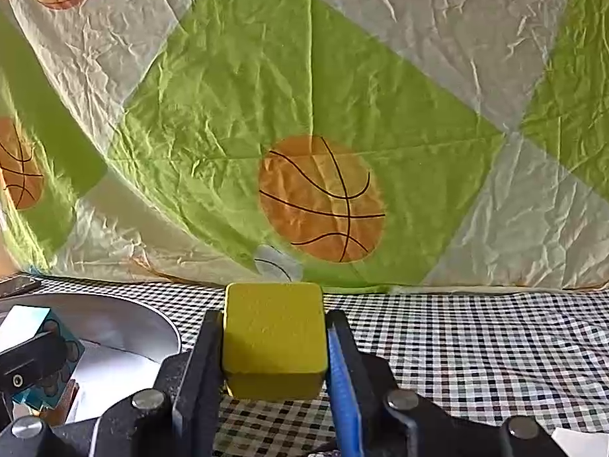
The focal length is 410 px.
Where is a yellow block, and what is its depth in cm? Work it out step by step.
Pixel: (275, 356)
Endpoints: (223, 341), (325, 341)
Apparent span = 325 − 223 = 102 px
Real span ≈ 2.7 cm
Distance from the camera = focal length × real span / apparent span = 410 × 2.7 / 102 = 10.9 cm
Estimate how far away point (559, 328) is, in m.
0.346
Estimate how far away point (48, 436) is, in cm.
6.3
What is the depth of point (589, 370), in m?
0.263
